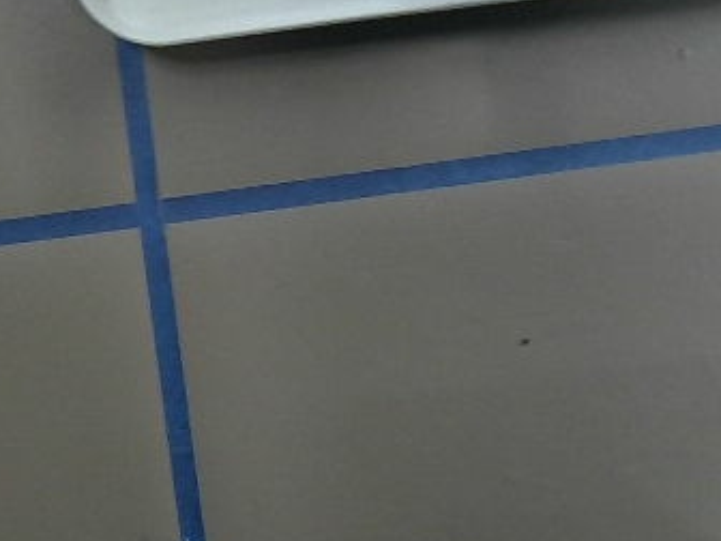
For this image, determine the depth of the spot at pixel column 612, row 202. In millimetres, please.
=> About 382 millimetres
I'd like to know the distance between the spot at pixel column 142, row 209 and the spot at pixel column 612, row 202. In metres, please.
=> About 0.178 metres
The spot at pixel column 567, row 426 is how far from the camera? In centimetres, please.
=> About 38.9 centimetres
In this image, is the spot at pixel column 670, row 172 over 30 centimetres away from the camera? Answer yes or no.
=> Yes
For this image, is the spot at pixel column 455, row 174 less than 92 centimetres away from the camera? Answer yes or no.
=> Yes
